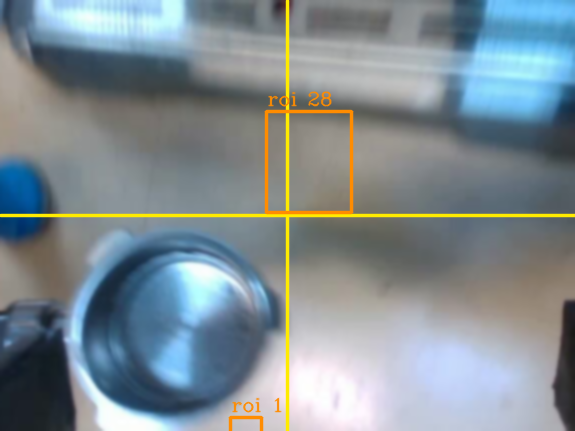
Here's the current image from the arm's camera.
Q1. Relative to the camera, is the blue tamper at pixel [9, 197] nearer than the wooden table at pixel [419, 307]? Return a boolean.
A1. False

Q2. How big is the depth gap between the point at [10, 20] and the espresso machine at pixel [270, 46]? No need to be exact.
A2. Approx. 6 cm.

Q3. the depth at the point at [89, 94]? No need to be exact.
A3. Approx. 37 cm.

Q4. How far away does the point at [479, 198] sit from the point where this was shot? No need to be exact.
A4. Approx. 29 cm.

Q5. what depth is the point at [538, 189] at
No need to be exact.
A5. Approx. 28 cm.

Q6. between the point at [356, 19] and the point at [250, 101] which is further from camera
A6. The point at [250, 101].

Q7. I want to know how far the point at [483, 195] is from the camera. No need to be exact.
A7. Approx. 29 cm.

